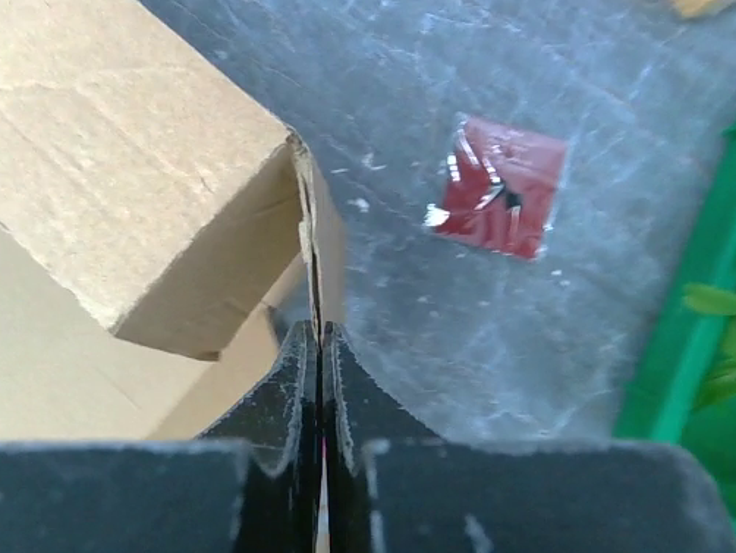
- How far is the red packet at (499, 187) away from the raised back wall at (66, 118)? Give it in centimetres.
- 24.3 centimetres.
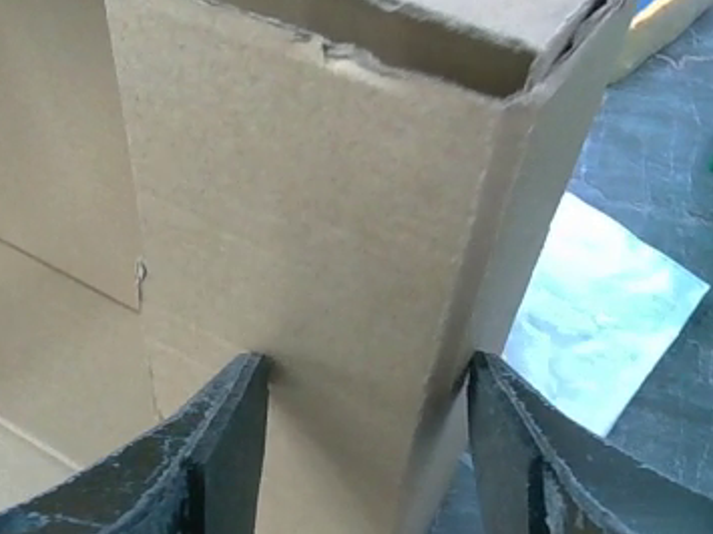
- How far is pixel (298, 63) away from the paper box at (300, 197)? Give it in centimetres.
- 2.2 centimetres.
